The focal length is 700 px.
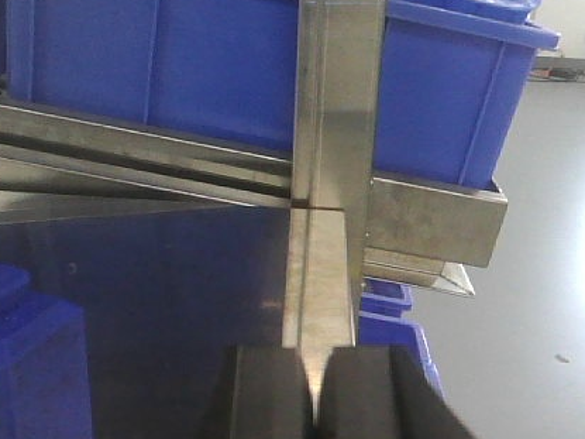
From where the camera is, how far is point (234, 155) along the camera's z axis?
59.5 centimetres

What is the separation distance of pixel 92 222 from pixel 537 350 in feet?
4.182

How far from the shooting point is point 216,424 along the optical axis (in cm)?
9.6

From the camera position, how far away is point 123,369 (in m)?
0.358

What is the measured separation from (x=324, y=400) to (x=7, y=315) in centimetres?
18.8

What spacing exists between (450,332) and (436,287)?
1004 mm

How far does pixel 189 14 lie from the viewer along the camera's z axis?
575 mm

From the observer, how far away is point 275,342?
389 millimetres

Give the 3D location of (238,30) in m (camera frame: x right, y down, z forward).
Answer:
(-0.045, -0.158, 0.578)

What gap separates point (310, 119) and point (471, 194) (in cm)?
16.9

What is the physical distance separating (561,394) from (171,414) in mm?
1264

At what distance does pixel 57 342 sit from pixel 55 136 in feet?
1.219

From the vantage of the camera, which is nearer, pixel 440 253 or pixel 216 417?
pixel 216 417

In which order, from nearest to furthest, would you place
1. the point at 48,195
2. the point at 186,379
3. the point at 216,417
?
the point at 216,417, the point at 186,379, the point at 48,195

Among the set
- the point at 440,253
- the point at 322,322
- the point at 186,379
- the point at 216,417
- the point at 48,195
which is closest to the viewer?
the point at 216,417

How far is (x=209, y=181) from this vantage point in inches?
23.80

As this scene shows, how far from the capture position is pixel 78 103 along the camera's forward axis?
0.610m

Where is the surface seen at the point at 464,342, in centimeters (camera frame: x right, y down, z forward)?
(39.0, 27.9, 157.7)

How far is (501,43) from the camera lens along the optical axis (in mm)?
570

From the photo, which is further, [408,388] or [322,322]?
[322,322]

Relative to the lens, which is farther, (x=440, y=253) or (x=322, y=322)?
(x=440, y=253)

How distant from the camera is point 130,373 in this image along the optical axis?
35.4 centimetres

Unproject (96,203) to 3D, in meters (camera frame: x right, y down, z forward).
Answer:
(-0.154, -0.012, 0.555)
